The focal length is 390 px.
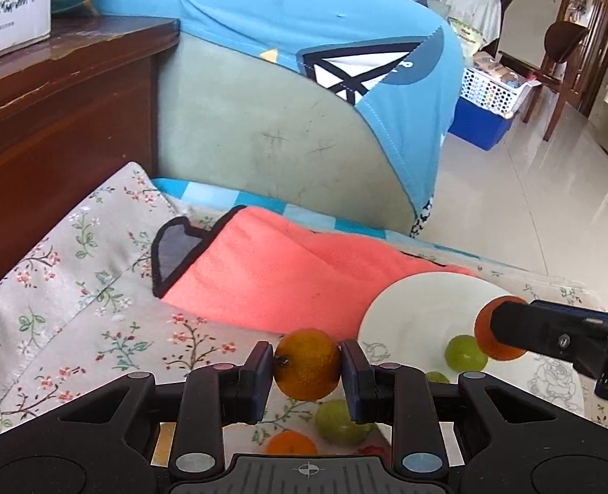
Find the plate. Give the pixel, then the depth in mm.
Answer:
(419, 307), 309 mm

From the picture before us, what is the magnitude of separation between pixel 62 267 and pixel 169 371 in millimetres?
124

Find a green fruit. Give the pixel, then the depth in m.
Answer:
[340,422], 0.215 m

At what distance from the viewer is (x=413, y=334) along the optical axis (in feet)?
0.951

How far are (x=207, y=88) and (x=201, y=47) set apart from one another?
0.047 meters

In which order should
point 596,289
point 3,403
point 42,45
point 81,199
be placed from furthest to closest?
point 596,289 > point 81,199 > point 42,45 > point 3,403

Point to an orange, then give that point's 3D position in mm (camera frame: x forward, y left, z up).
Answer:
(291, 444), at (195, 8, -109)

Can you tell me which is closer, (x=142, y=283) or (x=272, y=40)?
(x=142, y=283)

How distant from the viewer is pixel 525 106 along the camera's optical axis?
7.577 feet

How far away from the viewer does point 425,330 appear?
0.296 m

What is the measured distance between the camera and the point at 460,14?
187.7 centimetres

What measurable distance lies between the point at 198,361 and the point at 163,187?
8.87 inches

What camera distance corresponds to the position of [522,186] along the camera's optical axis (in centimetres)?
142.9

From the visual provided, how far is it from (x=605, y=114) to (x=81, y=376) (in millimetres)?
3848

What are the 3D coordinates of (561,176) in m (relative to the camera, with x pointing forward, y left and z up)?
(1.666, -1.327, 0.376)

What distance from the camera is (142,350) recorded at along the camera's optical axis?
25.2 cm

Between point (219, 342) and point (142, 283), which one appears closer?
point (219, 342)

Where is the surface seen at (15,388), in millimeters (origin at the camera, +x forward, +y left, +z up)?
(203, 202, -97)

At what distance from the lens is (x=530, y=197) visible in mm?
1358

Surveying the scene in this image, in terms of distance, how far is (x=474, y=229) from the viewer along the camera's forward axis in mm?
1094
